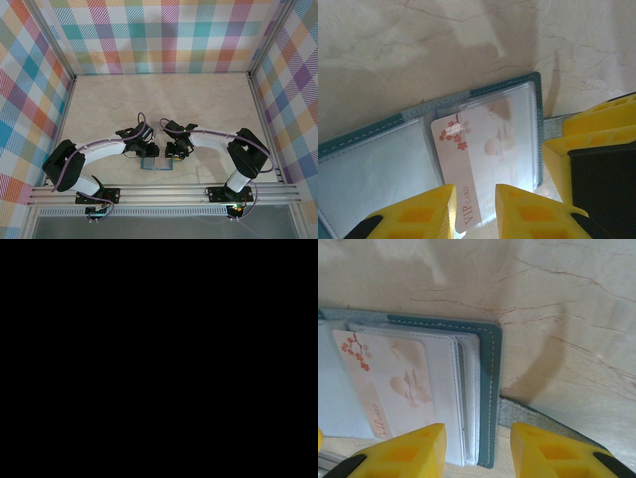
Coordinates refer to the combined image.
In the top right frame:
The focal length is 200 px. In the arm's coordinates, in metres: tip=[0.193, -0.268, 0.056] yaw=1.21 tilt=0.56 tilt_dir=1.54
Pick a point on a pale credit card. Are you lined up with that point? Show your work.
Pale credit card: pixel (467, 150)
Spot straight below the gripper: (450, 167)
Error right in the picture: about 0.012 m
Error up in the picture: about 0.008 m
Picture right, in the arm's axes = (cos(yaw), sin(yaw)) = (cos(1.21), sin(1.21)) = (0.353, 0.936)
Picture up, in the arm's axes = (-sin(yaw), cos(yaw)) = (-0.936, 0.353)
Move = error right * picture right + error up * picture up = 0.012 * (0.353, 0.936) + 0.008 * (-0.936, 0.353) = (-0.003, 0.014) m
New position = tip + move = (0.193, -0.268) + (-0.003, 0.014) = (0.190, -0.254) m
Distance to move = sqrt((-0.003)^2 + 0.014^2) = 0.014 m
Lined up (within 0.02 m)? 0.014 < 0.02, so yes
